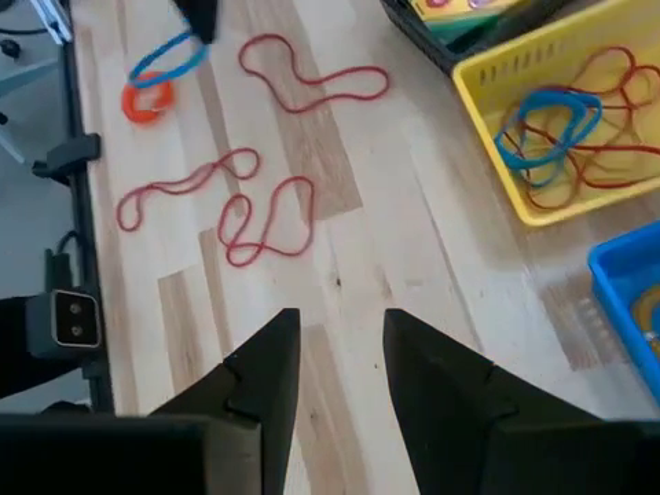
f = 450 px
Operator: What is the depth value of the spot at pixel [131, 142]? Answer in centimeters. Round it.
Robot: 40 cm
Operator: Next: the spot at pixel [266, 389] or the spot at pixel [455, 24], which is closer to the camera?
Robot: the spot at pixel [266, 389]
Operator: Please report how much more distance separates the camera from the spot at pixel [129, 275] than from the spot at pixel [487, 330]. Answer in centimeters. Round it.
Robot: 7 cm
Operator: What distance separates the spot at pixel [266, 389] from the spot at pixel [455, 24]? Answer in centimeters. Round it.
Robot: 32 cm
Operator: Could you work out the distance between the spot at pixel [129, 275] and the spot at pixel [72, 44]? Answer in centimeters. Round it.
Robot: 28 cm
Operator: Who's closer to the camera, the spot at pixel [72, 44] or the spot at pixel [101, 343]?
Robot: the spot at pixel [101, 343]
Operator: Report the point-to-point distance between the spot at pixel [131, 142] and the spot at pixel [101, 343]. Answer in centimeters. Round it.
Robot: 18 cm
